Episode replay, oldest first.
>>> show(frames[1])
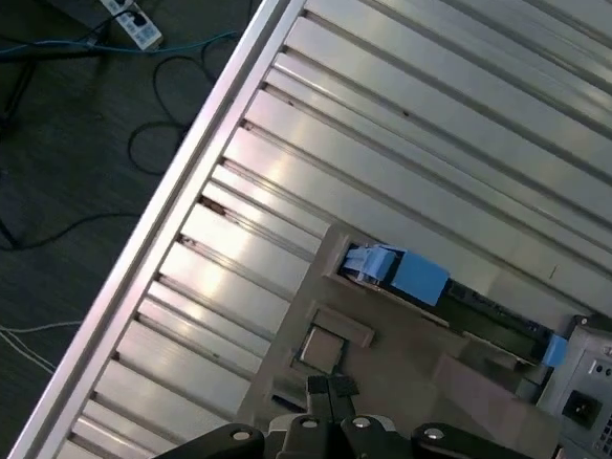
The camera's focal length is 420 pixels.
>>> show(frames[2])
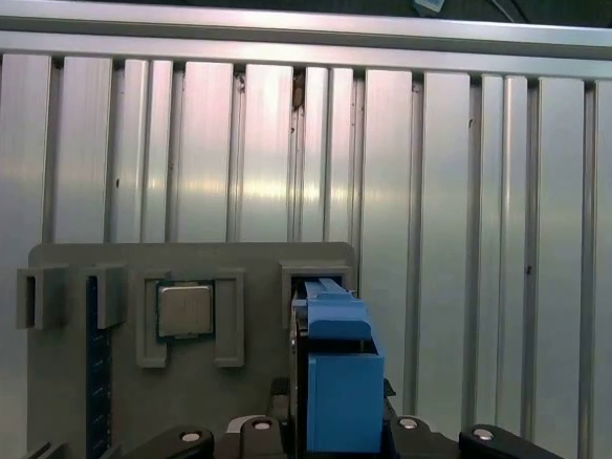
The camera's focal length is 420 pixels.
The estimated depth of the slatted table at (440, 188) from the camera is 28.0 centimeters.
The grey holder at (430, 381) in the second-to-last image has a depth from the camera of 37.0 centimeters.
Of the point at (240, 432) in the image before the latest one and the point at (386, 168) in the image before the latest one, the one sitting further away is the point at (386, 168) in the image before the latest one.
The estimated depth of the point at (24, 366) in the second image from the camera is 26.2 centimeters.
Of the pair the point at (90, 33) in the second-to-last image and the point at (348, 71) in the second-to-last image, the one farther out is the point at (90, 33) in the second-to-last image.
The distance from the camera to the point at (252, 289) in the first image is 37.6 centimeters.
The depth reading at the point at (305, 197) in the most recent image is 27.5 centimeters.
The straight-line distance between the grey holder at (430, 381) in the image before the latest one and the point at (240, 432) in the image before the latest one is 30.0 centimeters.
